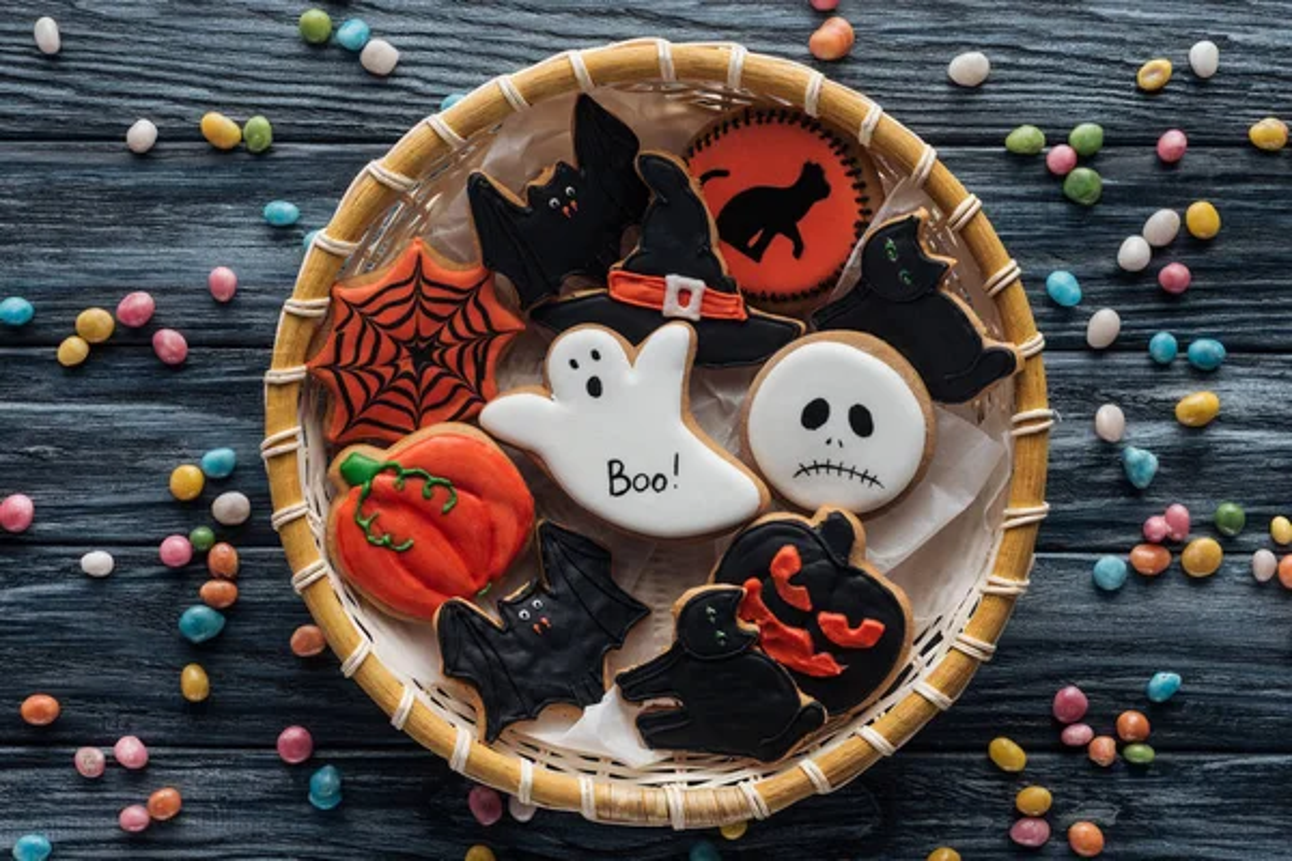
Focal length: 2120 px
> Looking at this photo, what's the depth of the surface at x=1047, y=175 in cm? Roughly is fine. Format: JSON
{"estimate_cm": 86}
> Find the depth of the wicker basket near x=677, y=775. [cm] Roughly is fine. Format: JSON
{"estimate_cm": 81}
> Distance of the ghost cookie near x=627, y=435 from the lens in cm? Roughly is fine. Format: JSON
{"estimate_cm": 80}
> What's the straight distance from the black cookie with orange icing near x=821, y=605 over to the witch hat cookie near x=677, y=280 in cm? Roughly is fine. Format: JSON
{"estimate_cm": 13}
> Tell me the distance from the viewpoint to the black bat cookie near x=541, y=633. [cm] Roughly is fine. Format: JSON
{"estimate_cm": 80}
